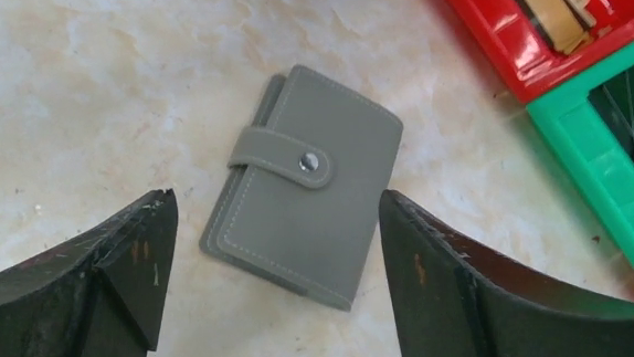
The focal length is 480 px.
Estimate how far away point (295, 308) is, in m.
0.231
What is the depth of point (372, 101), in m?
0.286
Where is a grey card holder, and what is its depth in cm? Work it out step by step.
Pixel: (312, 161)
Endpoints: (273, 280), (342, 85)
Apparent size = √((342 − 273)² + (280 − 85)²) = 207 px
Real size ≈ 10.6 cm
Distance = focal length × real size / apparent size = 480 × 10.6 / 207 = 24.6 cm
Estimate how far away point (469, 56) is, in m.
0.321
